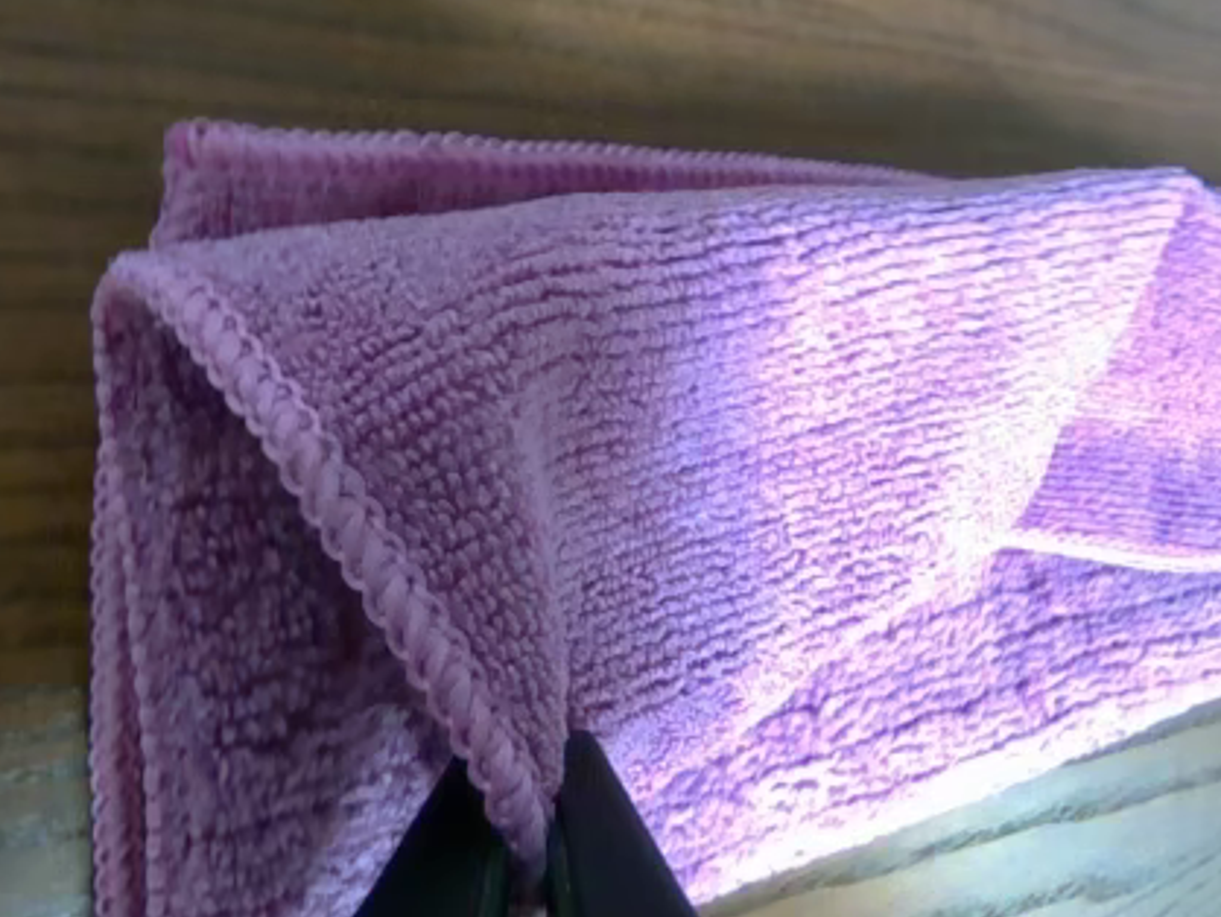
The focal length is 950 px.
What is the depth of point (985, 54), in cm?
18.3
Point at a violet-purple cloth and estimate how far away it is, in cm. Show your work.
Pixel: (836, 477)
Endpoints: (769, 159), (769, 874)
Size in the image = 874 - 159 = 715 px
True size ≈ 10.9 cm
Distance = focal length * true size / size in the image = 950 * 10.9 / 715 = 14.5 cm
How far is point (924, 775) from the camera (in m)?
0.157
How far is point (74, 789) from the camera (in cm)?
10.9
